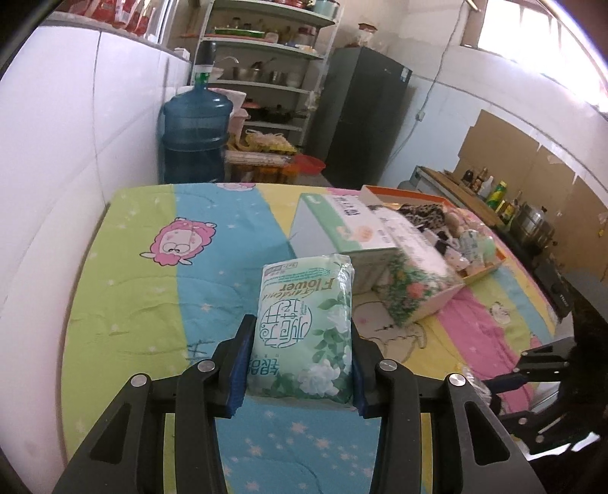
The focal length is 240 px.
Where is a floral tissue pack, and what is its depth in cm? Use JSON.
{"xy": [300, 352], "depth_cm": 8.7}
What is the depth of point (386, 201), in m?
0.423
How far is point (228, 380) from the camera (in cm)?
7.0
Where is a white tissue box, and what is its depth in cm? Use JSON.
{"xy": [328, 225], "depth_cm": 19.8}
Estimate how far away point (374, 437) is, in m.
0.134
